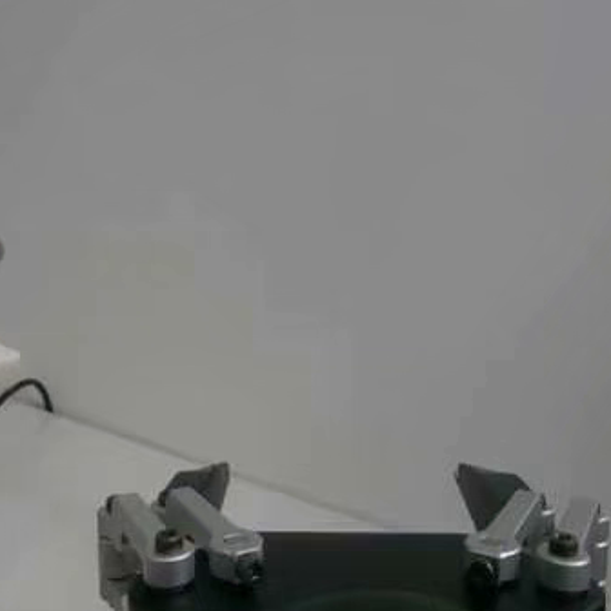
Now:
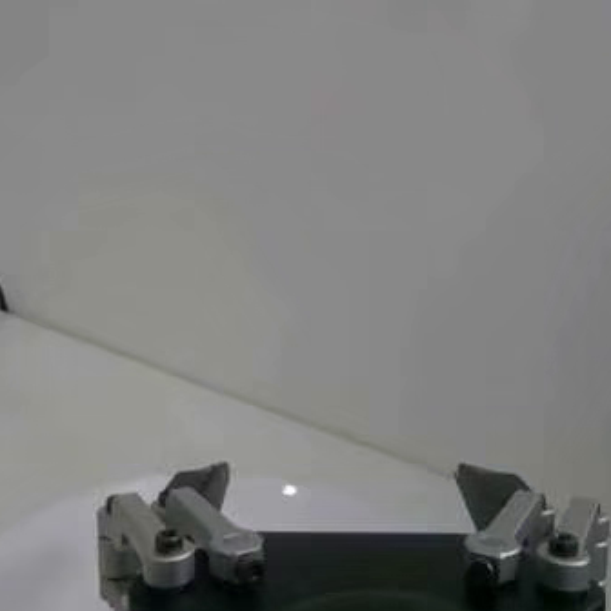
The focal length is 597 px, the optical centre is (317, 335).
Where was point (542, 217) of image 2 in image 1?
[538, 318]
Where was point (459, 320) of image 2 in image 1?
[466, 414]
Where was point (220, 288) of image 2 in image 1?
[245, 387]
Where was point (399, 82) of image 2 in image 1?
[399, 203]
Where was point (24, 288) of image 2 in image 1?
[67, 391]
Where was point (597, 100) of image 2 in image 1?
[580, 214]
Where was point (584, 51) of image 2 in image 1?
[565, 172]
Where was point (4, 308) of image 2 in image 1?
[49, 409]
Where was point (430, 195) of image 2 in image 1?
[433, 301]
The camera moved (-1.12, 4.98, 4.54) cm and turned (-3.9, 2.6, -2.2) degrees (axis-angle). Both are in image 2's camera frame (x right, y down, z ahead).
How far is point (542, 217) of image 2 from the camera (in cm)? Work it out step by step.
Same point in image 1: (538, 318)
Lens distortion: small
Corrected for the turn = (538, 318) rotated by (3.9, -2.6, 2.2) degrees = (510, 286)
Parallax in y = 286 − 217 = 69 px
Pixels from centre = 286 − 335 = -49 px
Depth = (focal length × move down − pixels from centre × move ahead) ÷ parallax = (597 × 4.98 − (-49) × 4.54) ÷ 69 = (2973.06 − (-222.46)) ÷ 69 = 3195.52 ÷ 69 = 46.3 cm
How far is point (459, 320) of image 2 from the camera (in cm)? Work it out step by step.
Same point in image 1: (466, 414)
Lens distortion: small
Corrected for the turn = (466, 414) rotated by (3.9, -2.6, 2.2) degrees = (434, 377)
Parallax in y = 377 − 320 = 57 px
Pixels from centre = 377 − 335 = 42 px
Depth = (focal length × move down − pixels from centre × move ahead) ÷ parallax = (597 × 4.98 − 42 × 4.54) ÷ 57 = (2973.06 − 190.68) ÷ 57 = 2782.38 ÷ 57 = 48.8 cm
